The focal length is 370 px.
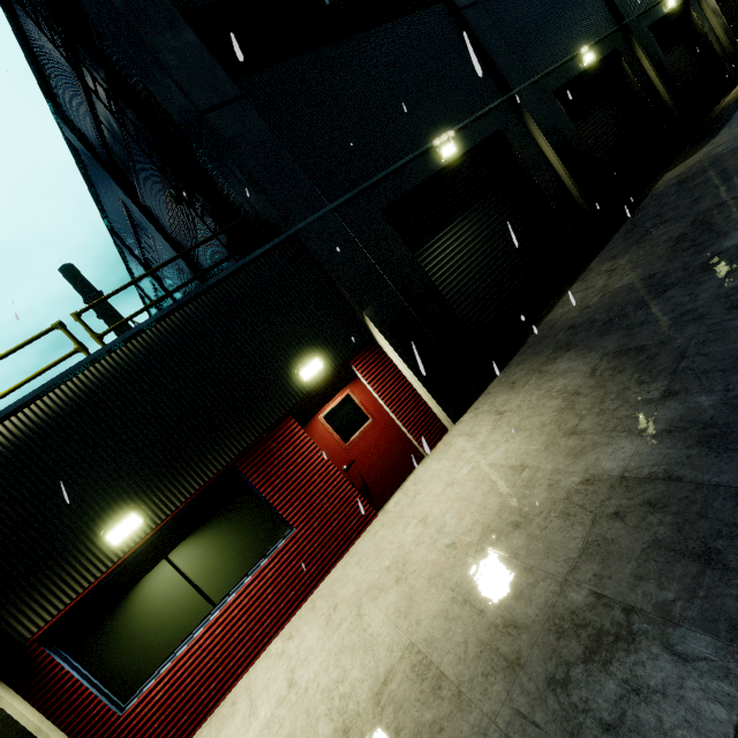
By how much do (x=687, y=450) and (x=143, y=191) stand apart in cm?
1521

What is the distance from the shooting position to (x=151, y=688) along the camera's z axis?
508 centimetres

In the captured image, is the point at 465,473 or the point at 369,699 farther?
the point at 465,473

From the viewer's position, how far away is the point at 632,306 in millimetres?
6586

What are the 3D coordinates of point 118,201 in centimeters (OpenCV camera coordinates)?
(-1047, -700, 1540)

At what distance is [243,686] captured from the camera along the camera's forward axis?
5188 mm

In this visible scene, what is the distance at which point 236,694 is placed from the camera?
5145mm

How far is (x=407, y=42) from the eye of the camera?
910 cm

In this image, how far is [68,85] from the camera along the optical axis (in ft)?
35.1

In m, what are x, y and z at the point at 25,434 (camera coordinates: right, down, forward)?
(-4.65, 0.88, 5.00)

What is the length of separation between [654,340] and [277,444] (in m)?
6.00

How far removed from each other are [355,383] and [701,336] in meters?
5.18

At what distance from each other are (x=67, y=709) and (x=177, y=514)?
2.51 metres

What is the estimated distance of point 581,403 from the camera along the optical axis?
5277 millimetres

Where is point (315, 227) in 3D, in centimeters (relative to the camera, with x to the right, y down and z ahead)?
(-102, -268, 701)

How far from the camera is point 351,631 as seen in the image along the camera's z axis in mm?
4641

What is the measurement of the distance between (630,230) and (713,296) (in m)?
6.15

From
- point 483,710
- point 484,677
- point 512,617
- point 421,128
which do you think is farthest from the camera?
point 421,128

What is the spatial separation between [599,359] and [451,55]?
899cm

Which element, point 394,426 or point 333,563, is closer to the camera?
point 333,563

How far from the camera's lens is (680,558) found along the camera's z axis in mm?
2836

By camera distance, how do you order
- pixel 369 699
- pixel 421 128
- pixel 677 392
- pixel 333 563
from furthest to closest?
pixel 421 128 → pixel 333 563 → pixel 677 392 → pixel 369 699

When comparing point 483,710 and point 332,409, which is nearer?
point 483,710
